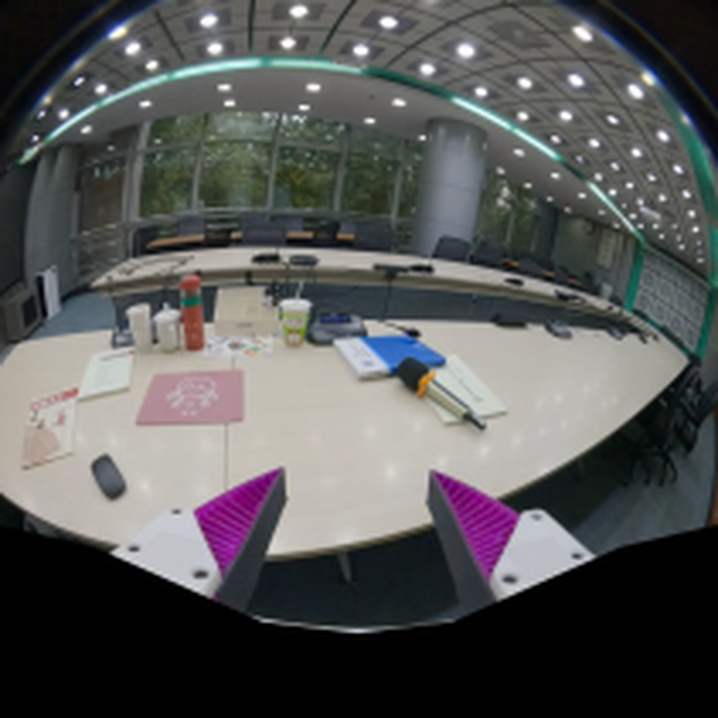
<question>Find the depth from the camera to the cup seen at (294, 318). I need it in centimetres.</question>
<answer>roughly 84.1 cm</answer>
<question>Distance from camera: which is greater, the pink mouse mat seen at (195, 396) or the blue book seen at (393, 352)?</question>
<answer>the blue book</answer>
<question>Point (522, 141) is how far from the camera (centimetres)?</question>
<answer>roughly 346.2 cm</answer>
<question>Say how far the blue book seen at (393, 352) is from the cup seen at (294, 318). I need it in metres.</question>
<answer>roughly 0.309 m</answer>
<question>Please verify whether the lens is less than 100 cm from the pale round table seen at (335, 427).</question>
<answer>yes</answer>
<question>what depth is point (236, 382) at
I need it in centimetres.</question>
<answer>roughly 69.4 cm</answer>
